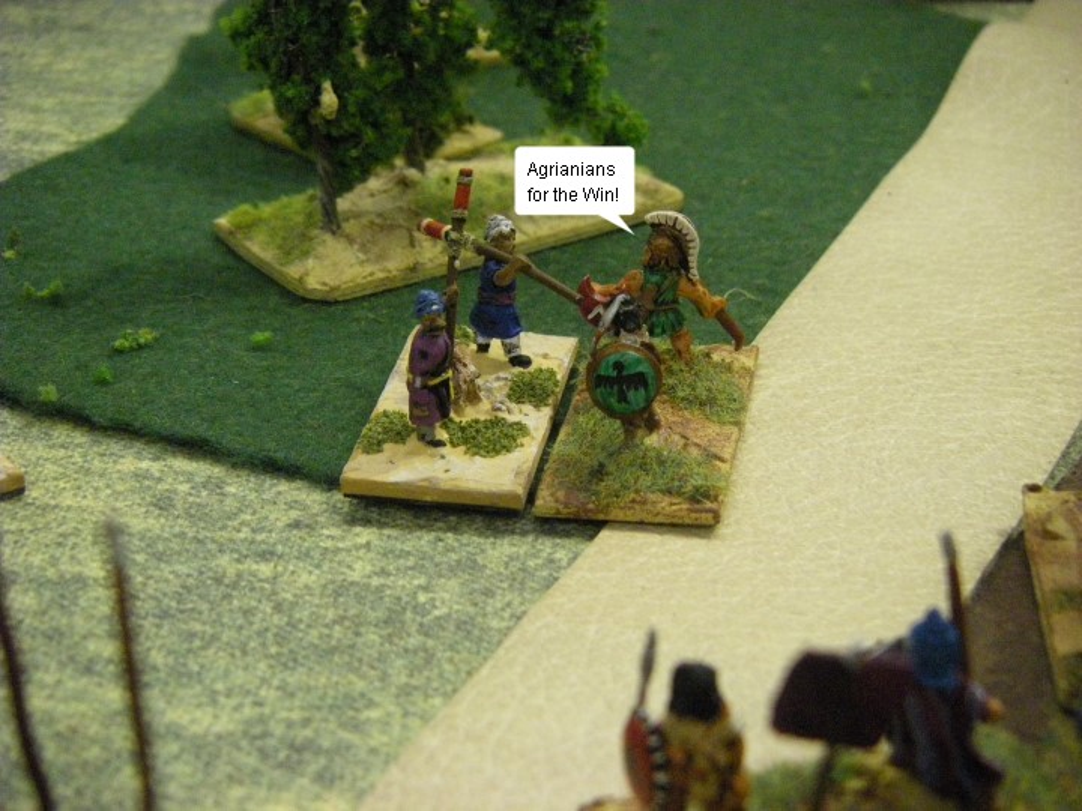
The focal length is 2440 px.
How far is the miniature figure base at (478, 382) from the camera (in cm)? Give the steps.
Edge pixels: (471, 170), (344, 495)
Actual size ≈ 4.0 cm
Apparent size = √((471 - 344)² + (495 - 170)²) = 349 px
Distance = focal length × actual size / apparent size = 2440 × 4.0 / 349 = 28.0 cm
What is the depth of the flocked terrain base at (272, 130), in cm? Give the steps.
Edge pixels: (228, 109), (490, 148)
Actual size ≈ 4.0 cm
Apparent size = √((490 - 228)² + (148 - 109)²) = 265 px
Distance = focal length × actual size / apparent size = 2440 × 4.0 / 265 = 36.8 cm
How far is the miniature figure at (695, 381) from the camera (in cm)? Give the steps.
Edge pixels: (685, 215), (620, 523)
Actual size ≈ 3.5 cm
Apparent size = √((685 - 620)² + (523 - 215)²) = 315 px
Distance = focal length × actual size / apparent size = 2440 × 3.5 / 315 = 27.1 cm
